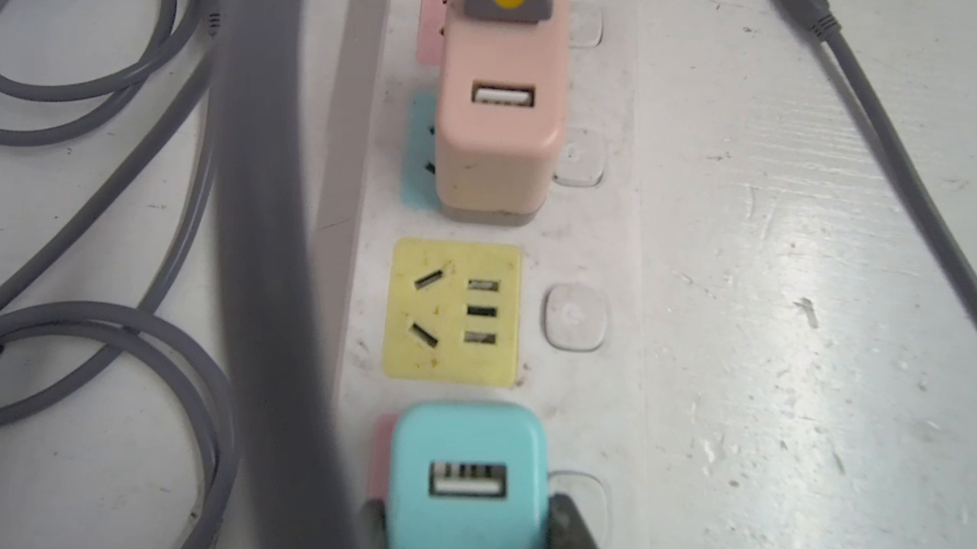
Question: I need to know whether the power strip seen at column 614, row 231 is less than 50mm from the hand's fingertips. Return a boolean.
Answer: false

